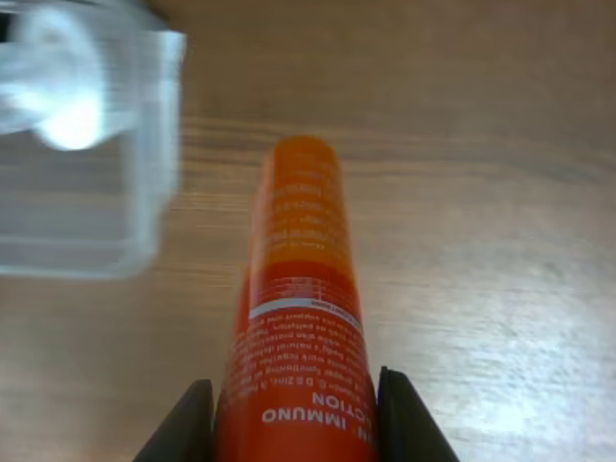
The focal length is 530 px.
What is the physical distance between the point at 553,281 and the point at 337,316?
11.78 inches

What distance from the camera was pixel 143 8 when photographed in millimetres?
293

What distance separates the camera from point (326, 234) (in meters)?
0.11

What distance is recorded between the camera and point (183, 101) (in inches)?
12.30

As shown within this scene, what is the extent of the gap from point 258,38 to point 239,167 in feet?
0.26

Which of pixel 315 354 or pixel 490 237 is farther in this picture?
pixel 490 237

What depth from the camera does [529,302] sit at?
35.5 centimetres

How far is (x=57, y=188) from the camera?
33.3 centimetres

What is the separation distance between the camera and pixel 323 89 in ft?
1.02

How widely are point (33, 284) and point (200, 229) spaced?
0.427ft

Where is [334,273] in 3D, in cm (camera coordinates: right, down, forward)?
(0.5, 0.8, 10.2)

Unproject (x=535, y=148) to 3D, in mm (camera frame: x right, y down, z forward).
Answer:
(134, -49, 320)

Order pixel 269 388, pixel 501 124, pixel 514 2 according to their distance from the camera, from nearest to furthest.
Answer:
1. pixel 269 388
2. pixel 514 2
3. pixel 501 124

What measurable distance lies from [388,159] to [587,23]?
0.13 m

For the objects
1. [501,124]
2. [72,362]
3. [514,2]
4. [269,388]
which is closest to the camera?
[269,388]

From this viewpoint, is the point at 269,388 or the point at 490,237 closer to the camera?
the point at 269,388

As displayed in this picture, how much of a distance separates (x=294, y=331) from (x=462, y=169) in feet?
0.86

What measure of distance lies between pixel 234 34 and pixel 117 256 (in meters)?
0.17

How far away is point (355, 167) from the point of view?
32.5 centimetres

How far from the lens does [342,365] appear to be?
0.08 metres

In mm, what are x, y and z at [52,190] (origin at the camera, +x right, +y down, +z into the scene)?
(-168, -27, 334)

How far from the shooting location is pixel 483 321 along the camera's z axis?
361 millimetres

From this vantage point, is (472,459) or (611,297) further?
(472,459)
